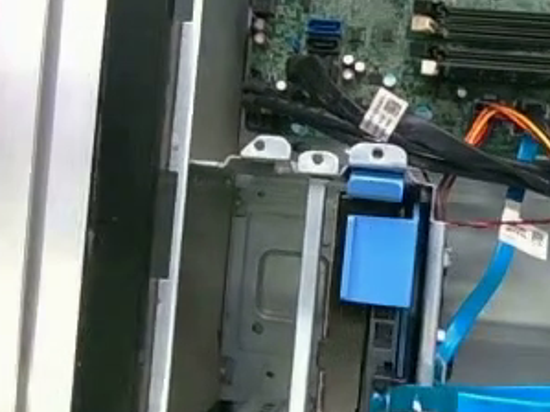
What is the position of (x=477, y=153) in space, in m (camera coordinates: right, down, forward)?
(0.080, -0.021, 0.282)

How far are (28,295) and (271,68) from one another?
0.185 m

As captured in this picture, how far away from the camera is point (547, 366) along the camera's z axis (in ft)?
1.179

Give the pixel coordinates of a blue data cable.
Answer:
[506, 407]

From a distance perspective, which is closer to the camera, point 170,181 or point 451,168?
point 170,181

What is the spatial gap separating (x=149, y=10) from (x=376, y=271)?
10.1 cm

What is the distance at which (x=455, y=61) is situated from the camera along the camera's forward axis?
33.5 centimetres

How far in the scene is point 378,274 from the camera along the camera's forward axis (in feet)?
0.713

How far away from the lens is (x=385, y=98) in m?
0.282

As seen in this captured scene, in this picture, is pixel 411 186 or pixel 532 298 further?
pixel 532 298

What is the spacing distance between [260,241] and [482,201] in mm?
116

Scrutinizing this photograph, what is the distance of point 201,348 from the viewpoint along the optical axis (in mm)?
341

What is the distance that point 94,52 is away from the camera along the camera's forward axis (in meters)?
0.405

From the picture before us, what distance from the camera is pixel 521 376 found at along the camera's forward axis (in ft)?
1.188

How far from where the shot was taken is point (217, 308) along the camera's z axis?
1.206ft

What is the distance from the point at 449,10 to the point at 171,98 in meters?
0.179

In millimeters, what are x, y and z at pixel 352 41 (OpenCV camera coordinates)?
(38, -81, 356)

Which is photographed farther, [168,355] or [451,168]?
[451,168]
